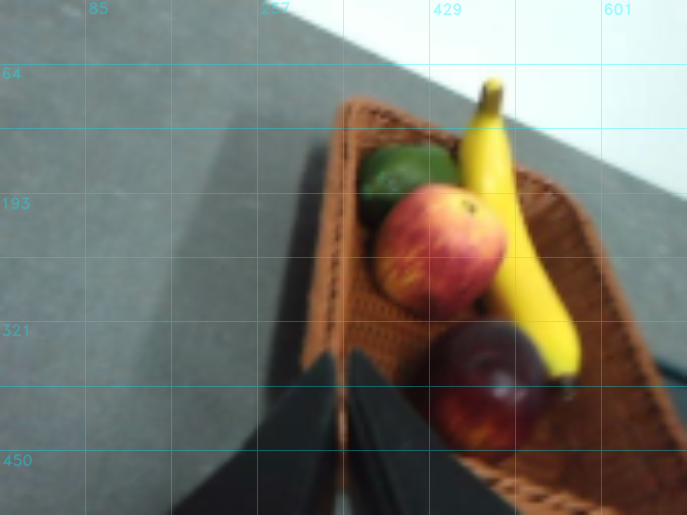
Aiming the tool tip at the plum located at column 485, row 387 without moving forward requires 6 centimetres to the right and 11 centimetres down.
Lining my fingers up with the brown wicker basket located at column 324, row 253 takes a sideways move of 1 centimetre to the left.
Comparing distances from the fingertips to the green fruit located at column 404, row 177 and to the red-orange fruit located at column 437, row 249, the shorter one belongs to the red-orange fruit.
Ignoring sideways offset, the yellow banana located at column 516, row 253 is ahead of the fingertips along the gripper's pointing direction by 28 centimetres.
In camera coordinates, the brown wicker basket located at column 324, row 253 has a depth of 32 centimetres.
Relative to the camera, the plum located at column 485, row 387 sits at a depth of 30 centimetres.
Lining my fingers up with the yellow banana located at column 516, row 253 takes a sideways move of 10 centimetres to the right.
